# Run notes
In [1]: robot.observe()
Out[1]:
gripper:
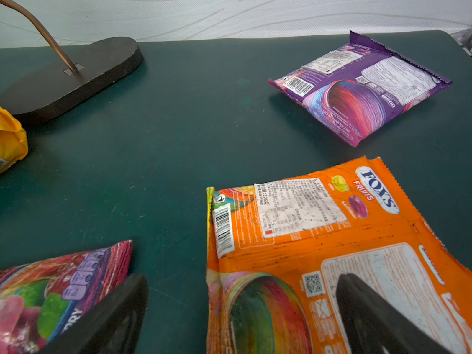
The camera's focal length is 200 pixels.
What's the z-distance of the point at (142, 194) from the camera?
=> Its depth is about 20.4 centimeters.
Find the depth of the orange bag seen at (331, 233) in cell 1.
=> Approximately 14.1 centimeters.
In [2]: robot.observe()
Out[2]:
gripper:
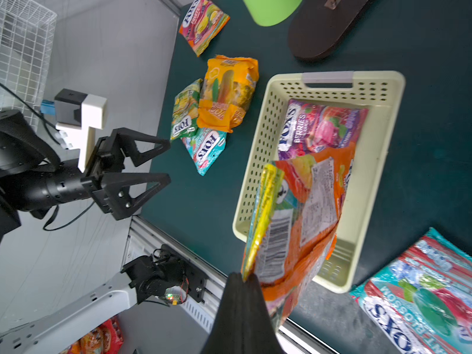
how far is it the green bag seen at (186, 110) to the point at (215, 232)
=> Around 33.5 centimeters.
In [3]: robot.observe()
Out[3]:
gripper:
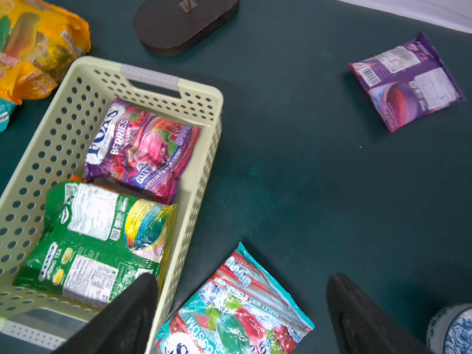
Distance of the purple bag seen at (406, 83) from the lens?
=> 33.6 centimeters.
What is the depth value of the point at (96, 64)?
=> About 27.0 centimeters from the camera.
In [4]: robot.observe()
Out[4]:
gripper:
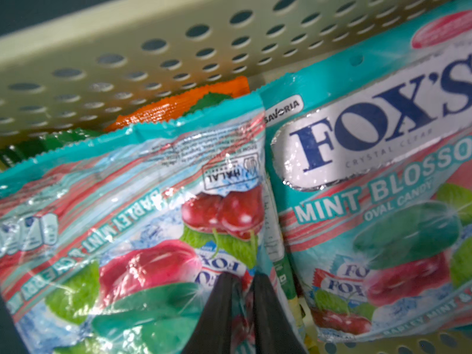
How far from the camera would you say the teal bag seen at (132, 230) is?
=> That's 9.8 centimeters.
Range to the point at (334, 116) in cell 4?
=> About 9.9 centimeters from the camera.
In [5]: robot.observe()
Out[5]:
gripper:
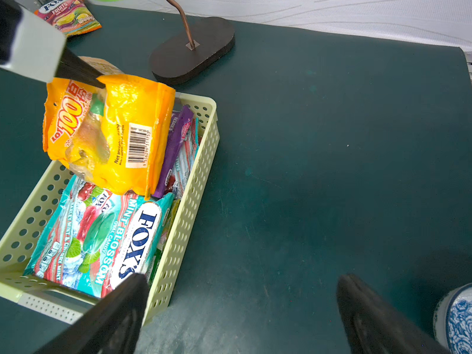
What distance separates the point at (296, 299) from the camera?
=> Around 27.3 centimeters.
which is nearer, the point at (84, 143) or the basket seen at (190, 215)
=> The closer one is the point at (84, 143).
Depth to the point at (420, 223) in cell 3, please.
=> Somewhere near 30.4 centimeters.
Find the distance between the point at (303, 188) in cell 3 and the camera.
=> The camera is 31.6 centimeters from the point at (303, 188) in cell 3.
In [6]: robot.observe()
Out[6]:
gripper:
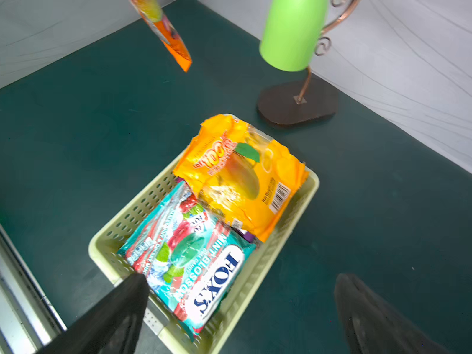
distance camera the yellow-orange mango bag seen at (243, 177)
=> About 28.2 centimeters.
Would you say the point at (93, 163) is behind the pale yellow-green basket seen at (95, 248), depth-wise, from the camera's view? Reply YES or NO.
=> YES
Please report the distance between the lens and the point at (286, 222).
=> Close to 34.0 centimeters.
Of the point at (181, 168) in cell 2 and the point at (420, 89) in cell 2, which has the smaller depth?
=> Should be the point at (420, 89) in cell 2.
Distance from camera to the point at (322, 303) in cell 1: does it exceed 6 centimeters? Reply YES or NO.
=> YES
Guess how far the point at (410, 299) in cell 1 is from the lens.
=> It's about 11.7 centimeters away.
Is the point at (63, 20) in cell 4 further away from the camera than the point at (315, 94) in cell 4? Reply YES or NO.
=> NO
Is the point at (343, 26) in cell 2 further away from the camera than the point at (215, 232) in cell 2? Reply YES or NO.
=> NO
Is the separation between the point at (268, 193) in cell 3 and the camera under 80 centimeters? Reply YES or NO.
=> YES
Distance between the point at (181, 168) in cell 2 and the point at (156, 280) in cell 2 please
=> About 29.5 centimeters apart.
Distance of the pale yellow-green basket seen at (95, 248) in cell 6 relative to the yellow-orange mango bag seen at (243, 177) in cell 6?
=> approx 21.6 centimeters
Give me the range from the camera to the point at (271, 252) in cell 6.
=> The depth is 29.3 centimeters.
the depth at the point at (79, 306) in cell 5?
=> That's 23.0 centimeters.
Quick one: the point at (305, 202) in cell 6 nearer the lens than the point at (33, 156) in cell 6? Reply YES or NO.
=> YES
